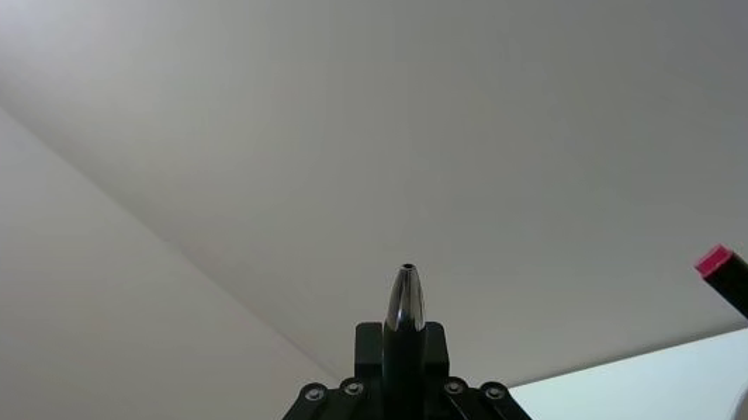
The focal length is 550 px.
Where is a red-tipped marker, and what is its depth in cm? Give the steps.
Pixel: (719, 254)
Opposite edges: (699, 273), (728, 248)
Size in pixels = √((728 − 699)² + (273 − 248)²) = 38 px
True size ≈ 1.3 cm
Distance from the camera = focal length × true size / size in pixels = 550 × 1.3 / 38 = 18.8 cm
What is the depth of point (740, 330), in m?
0.393
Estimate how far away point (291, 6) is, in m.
0.412
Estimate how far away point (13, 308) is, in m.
0.742
